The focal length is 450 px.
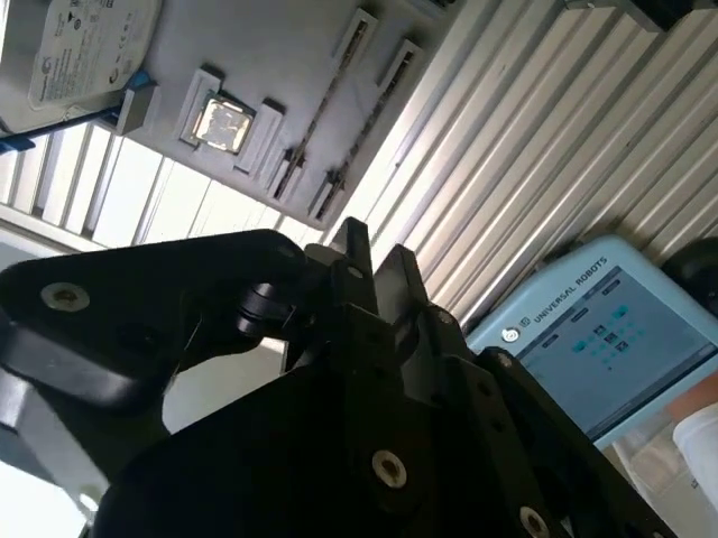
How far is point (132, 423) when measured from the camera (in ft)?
0.22

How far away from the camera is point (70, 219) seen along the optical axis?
365mm

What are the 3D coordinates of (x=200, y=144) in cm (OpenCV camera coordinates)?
(-11.7, -9.2, 32.9)

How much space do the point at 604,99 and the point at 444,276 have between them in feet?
0.62

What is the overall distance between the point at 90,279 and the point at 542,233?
1.247ft

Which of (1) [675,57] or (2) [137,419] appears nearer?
(2) [137,419]

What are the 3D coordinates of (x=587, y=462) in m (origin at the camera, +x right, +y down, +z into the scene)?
(0.046, 0.039, 0.087)

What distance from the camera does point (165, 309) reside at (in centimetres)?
7.7

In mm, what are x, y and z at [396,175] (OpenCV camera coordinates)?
(31, -75, 360)

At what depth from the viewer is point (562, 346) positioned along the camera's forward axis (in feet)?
1.37

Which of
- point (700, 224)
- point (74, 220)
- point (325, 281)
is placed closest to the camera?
point (325, 281)

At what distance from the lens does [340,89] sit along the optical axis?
1.038 feet

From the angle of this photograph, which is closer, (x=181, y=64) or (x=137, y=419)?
(x=137, y=419)

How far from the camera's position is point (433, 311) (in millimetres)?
126

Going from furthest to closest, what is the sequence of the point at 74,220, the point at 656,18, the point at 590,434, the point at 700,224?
the point at 590,434, the point at 700,224, the point at 74,220, the point at 656,18

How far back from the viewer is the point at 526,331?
0.40 meters

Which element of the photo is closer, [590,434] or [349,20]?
[349,20]

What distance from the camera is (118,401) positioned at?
0.07 meters

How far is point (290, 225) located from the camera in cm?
37.6

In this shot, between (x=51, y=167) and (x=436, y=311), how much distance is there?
1.161 ft

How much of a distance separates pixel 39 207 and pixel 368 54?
0.29 metres

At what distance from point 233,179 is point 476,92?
0.20 m

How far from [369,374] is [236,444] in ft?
0.08
